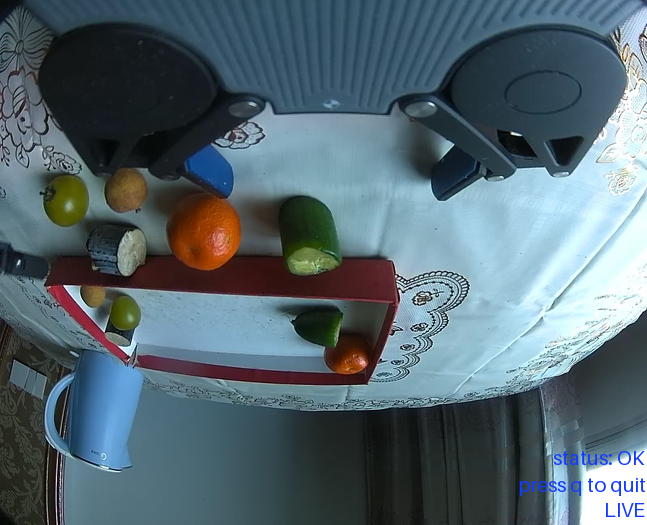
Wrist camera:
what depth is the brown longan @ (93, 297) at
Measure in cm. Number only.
22

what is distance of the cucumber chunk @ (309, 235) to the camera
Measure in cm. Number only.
15

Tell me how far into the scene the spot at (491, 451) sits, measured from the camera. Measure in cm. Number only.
63

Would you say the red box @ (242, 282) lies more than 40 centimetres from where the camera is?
no

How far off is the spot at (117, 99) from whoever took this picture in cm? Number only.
5

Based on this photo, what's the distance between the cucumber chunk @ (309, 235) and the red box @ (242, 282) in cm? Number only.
6

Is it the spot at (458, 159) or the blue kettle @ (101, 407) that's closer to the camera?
spot at (458, 159)

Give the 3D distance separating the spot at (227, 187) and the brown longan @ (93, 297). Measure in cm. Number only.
20

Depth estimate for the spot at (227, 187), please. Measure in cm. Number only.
13

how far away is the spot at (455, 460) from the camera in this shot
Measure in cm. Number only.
73

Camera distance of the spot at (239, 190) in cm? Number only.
16

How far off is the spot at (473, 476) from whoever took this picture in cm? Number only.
65

